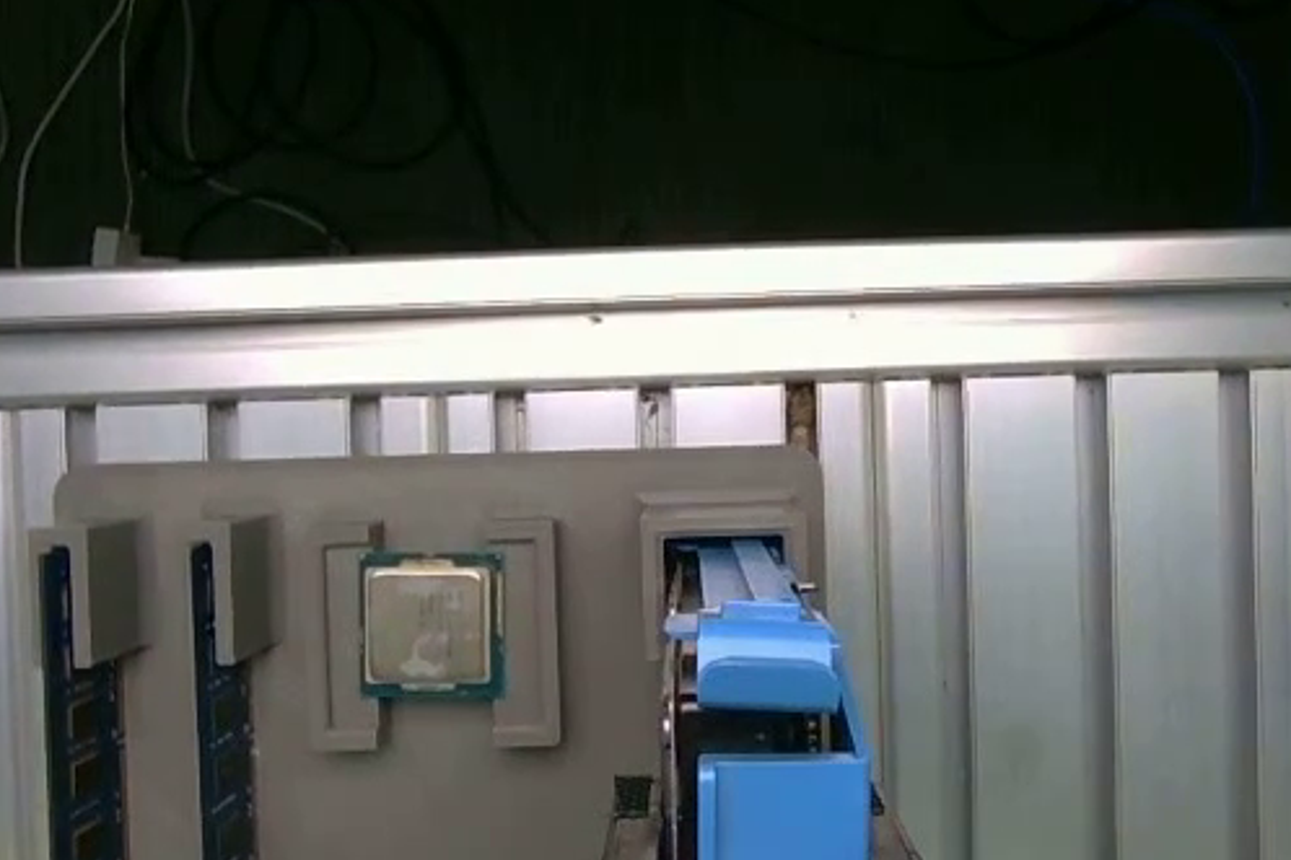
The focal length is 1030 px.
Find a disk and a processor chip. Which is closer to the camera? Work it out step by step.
Disk: at (776, 830), depth ≈ 12.0 cm
Processor chip: at (431, 625), depth ≈ 26.2 cm
Comparison: 12.0 < 26.2
Closer: disk
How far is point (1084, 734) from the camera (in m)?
0.28
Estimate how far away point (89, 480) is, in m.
0.28
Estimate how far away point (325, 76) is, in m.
1.12
